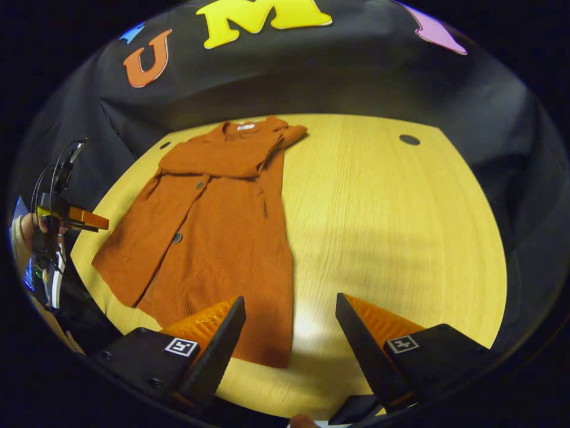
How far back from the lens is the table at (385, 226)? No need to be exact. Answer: approximately 24 centimeters
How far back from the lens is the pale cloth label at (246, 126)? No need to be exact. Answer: approximately 53 centimeters
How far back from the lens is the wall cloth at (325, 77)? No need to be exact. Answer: approximately 38 centimeters
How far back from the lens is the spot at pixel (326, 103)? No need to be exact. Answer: approximately 48 centimeters
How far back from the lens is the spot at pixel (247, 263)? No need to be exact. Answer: approximately 23 centimeters
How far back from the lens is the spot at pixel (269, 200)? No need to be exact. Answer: approximately 29 centimeters
